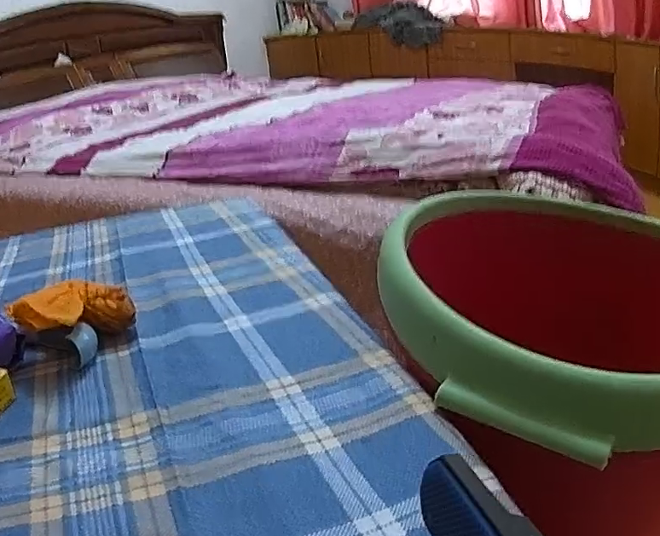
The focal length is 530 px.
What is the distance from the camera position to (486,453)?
195 millimetres

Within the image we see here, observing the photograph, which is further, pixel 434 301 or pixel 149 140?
pixel 149 140

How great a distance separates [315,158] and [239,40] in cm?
274.1

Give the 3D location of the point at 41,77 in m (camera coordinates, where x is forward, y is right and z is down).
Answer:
(1.937, -1.211, -0.873)

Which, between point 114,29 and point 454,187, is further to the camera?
point 114,29

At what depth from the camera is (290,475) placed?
17.5cm

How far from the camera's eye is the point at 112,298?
25.9 centimetres

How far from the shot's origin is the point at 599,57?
8.098 feet

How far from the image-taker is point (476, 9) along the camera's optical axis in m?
3.017

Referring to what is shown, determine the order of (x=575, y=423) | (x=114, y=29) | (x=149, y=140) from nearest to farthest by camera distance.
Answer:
(x=575, y=423), (x=149, y=140), (x=114, y=29)

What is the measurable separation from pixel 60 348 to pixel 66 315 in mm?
41

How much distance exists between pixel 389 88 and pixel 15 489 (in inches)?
79.47

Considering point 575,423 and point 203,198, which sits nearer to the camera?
point 575,423

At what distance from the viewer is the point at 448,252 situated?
13.69 inches

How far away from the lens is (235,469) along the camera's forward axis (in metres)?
0.177

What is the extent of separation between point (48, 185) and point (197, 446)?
1269mm

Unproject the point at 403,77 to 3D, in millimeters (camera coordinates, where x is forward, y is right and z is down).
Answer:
(3077, 497, -1167)

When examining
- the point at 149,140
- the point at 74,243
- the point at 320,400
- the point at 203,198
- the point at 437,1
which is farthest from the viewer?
the point at 437,1

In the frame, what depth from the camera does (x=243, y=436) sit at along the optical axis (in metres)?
0.193

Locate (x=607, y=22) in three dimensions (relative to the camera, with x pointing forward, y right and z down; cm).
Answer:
(260.9, 176.9, -147.3)

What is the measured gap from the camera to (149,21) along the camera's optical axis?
8.150ft

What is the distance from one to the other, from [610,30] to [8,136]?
3.209 m

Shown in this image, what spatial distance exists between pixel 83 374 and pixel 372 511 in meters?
0.158
